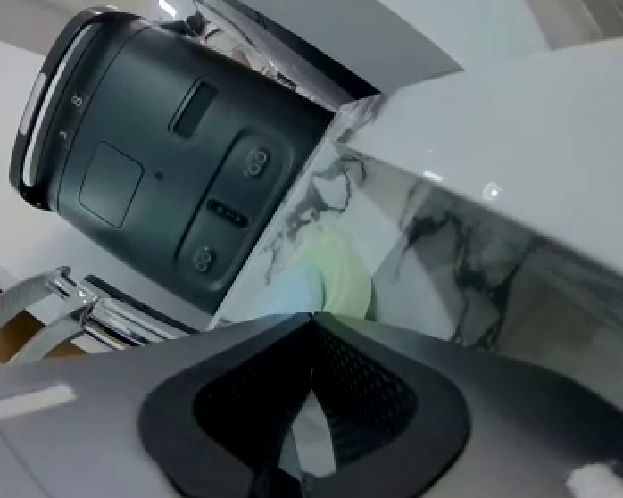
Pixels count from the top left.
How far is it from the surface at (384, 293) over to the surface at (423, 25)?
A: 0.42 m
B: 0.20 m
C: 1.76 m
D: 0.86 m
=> B
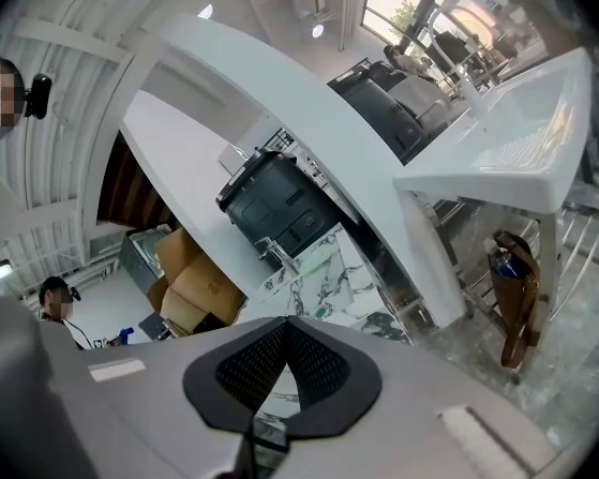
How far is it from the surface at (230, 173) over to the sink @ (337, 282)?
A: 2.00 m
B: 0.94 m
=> A
